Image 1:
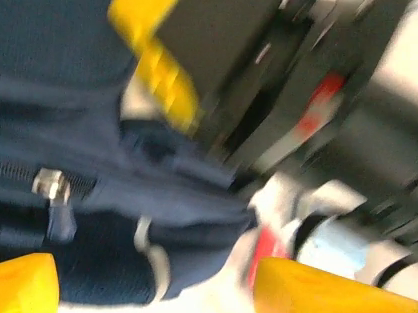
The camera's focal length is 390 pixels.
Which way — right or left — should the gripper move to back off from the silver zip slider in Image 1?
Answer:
Right
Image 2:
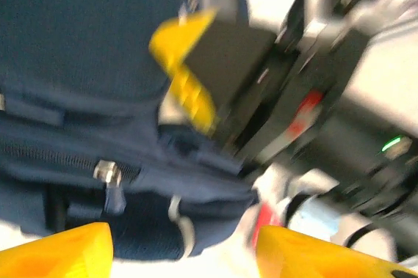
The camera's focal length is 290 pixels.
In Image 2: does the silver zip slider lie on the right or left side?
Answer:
Left
